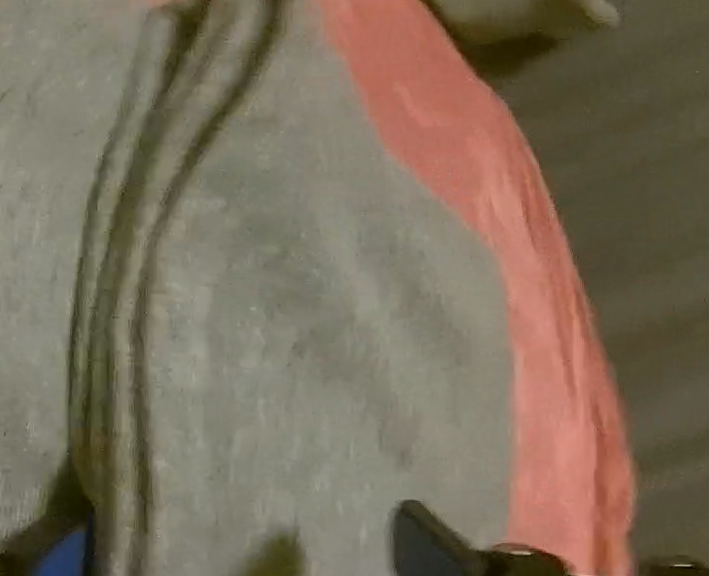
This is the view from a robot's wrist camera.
What's the camera's distance to pixel (624, 74)?
1) 1.6 metres
2) 0.9 metres
3) 2.6 metres
1)
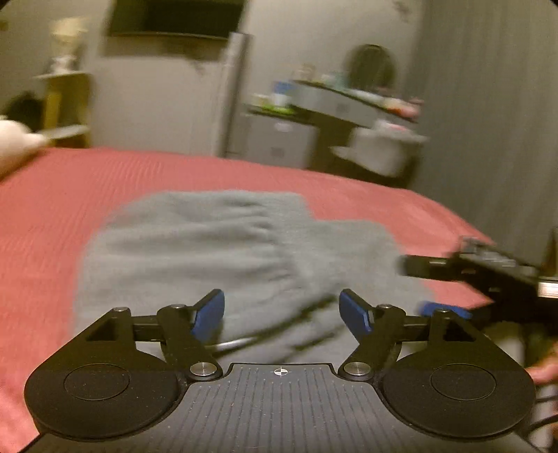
What's the camera's distance to pixel (464, 292)?
1) 0.4 metres
2) 0.7 metres
1)
